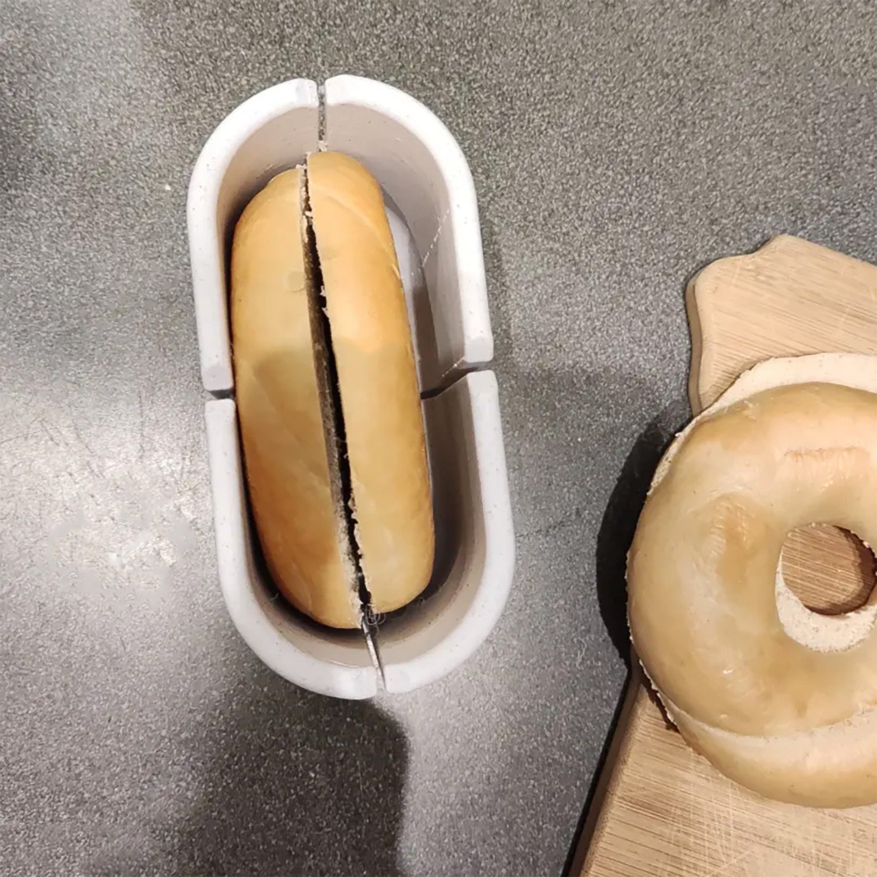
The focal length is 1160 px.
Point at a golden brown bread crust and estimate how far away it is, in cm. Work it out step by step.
Position in the image: (374, 377)
Opposite edges: (336, 153), (406, 601)
Apparent span = sqrt((406 - 336)**2 + (601 - 153)**2) = 453 px
Physical span ~ 10.4 cm
Distance = focal length * physical span / apparent span = 1160 * 10.4 / 453 = 26.6 cm
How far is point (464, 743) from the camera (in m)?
0.33
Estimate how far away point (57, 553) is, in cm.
32.7
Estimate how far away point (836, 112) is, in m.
0.35
